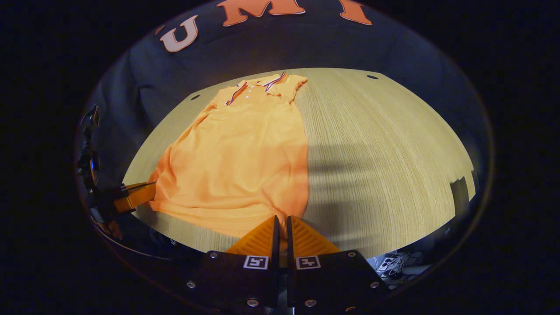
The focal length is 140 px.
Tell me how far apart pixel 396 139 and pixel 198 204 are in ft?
1.075

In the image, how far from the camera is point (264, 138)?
0.729 ft

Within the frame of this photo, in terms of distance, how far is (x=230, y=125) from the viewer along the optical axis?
26.6 centimetres

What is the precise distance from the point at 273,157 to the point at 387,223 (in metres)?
0.178

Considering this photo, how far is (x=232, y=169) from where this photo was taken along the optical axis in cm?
19.2

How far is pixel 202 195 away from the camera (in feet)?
0.548

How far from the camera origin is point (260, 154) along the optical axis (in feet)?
0.661

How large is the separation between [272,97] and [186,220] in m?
0.342

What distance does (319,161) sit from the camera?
182 millimetres

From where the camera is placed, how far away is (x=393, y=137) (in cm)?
18.3

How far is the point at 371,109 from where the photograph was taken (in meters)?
0.242

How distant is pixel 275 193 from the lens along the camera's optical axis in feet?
0.517

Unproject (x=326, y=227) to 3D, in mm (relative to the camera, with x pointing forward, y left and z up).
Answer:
(127, -48, -79)

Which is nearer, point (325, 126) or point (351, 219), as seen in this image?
point (351, 219)

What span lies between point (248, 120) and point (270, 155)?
119 mm

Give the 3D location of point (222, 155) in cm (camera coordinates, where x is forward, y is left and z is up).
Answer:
(21.0, 9.2, 1.1)

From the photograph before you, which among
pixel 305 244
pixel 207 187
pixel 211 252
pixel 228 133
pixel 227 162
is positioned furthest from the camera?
pixel 228 133

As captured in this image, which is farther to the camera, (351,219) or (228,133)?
(228,133)

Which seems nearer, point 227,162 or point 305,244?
point 305,244

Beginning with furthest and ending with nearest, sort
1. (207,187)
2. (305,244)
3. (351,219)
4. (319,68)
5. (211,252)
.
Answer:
1. (319,68)
2. (207,187)
3. (351,219)
4. (305,244)
5. (211,252)

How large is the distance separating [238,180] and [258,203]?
4.7 cm

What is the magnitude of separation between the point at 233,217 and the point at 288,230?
72 mm

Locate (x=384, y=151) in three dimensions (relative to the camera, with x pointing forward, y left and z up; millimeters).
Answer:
(170, -158, 17)
